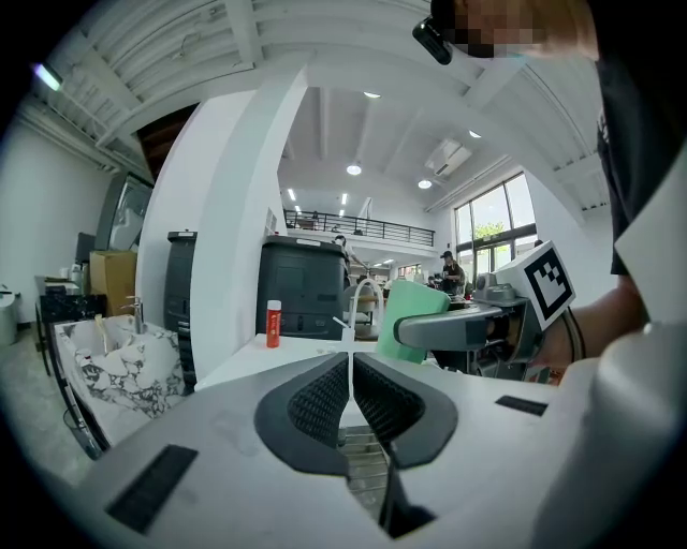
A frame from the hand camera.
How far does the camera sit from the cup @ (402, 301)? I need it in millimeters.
150 millimeters
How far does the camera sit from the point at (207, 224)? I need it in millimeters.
530 millimeters
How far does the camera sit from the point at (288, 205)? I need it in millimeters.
6461 millimeters
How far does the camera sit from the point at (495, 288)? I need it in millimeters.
135 millimeters
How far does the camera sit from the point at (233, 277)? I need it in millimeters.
548 millimeters
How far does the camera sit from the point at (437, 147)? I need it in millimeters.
3954 millimeters
